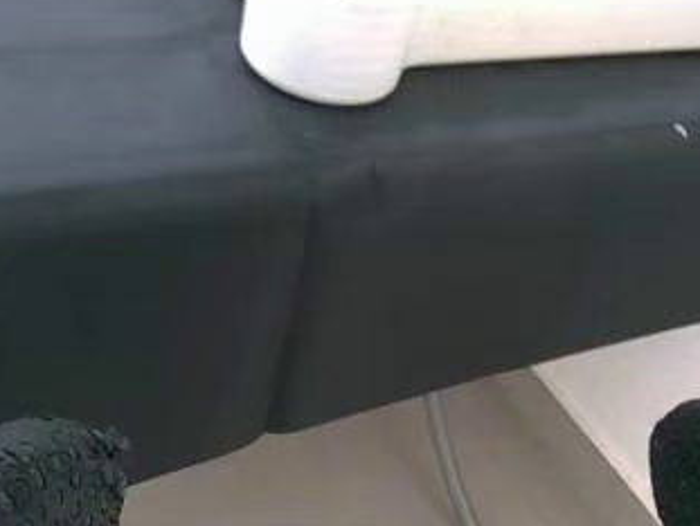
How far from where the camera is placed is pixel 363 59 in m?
0.30

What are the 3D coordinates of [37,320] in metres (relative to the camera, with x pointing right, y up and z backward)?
(-0.089, -0.016, -0.255)

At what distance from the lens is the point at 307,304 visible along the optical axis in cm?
30.5

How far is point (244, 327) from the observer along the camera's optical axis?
0.975 ft

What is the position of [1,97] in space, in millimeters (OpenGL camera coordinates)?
(-103, 49, -273)

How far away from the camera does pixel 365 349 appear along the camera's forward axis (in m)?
0.34

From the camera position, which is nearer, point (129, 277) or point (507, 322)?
point (129, 277)

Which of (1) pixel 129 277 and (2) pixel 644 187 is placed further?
(2) pixel 644 187

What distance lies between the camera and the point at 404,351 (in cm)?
34.8

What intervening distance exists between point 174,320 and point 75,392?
3.7 centimetres

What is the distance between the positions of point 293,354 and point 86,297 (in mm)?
83

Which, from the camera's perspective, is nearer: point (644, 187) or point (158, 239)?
point (158, 239)

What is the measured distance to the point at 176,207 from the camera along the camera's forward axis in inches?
10.34

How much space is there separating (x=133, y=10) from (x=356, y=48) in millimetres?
87

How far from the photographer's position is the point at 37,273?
0.25 metres

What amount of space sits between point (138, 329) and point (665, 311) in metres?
0.26

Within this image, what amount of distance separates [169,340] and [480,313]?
0.13 m

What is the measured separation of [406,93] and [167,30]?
0.09 meters

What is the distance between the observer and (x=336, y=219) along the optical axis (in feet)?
0.95

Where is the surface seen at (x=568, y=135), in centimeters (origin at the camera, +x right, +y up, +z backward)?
(7.8, 4.5, -33.9)

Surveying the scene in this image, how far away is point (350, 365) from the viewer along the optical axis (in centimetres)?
33.6
